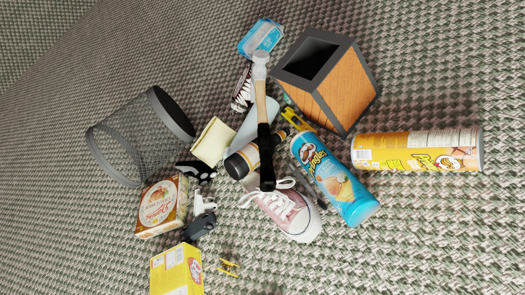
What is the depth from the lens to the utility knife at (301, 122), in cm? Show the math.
Edges: (285, 106), (316, 135)
True size across the line of sight ≈ 10.5 cm
Apparent size = √((316 − 285)² + (135 − 106)²) = 42 px
Focal length ≈ 380 px
Depth = focal length × true size / apparent size = 380 × 10.5 / 42 = 95.0 cm
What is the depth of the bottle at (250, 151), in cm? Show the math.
Edges: (228, 172), (289, 130)
True size across the line of sight ≈ 17.6 cm
Apparent size = √((289 − 228)² + (172 − 130)²) = 74 px
Depth = focal length × true size / apparent size = 380 × 17.6 / 74 = 90.4 cm
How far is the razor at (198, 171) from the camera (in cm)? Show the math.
Edges: (176, 162), (207, 183)
True size across the line of sight ≈ 10.1 cm
Apparent size = √((207 − 176)² + (183 − 162)²) = 37 px
Depth = focal length × true size / apparent size = 380 × 10.1 / 37 = 103.7 cm
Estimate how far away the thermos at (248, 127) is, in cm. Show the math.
Edges: (267, 95), (232, 153)
True size across the line of sight ≈ 17.1 cm
Apparent size = √((267 − 232)² + (153 − 95)²) = 68 px
Depth = focal length × true size / apparent size = 380 × 17.1 / 68 = 95.6 cm
